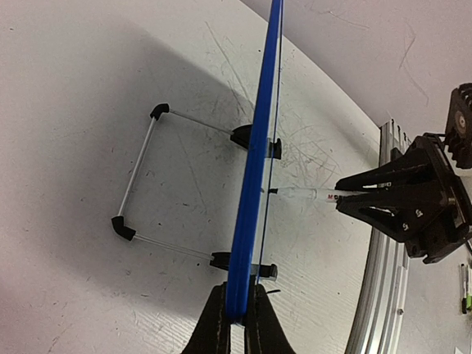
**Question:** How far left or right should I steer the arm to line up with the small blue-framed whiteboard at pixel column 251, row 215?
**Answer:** Right by 0.3 cm.

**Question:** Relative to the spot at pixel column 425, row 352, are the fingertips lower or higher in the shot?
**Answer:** Higher.

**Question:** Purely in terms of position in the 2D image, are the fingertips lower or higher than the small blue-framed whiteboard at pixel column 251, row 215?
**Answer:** Lower.

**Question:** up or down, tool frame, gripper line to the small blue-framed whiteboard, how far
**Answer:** Up by 3.8 cm.

